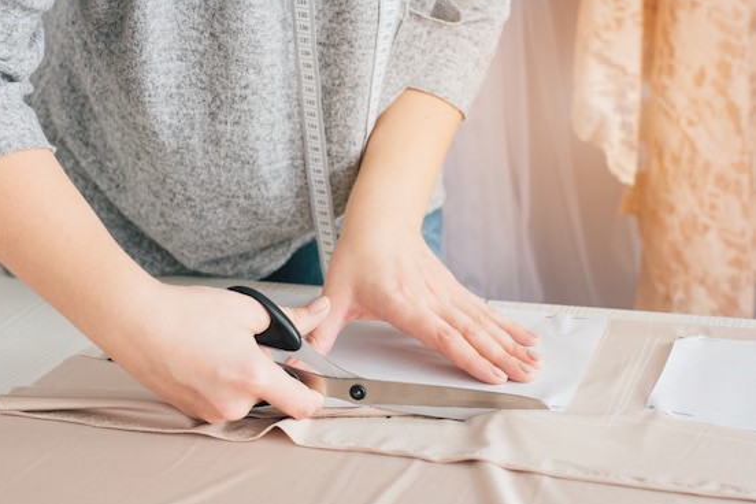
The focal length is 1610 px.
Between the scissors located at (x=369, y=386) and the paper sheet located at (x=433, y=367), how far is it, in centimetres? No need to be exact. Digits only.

8

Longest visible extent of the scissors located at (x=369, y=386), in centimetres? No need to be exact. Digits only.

23

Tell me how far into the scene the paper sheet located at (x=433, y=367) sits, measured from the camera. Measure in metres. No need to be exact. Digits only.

1.17

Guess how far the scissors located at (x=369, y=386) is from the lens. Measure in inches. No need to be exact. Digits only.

44

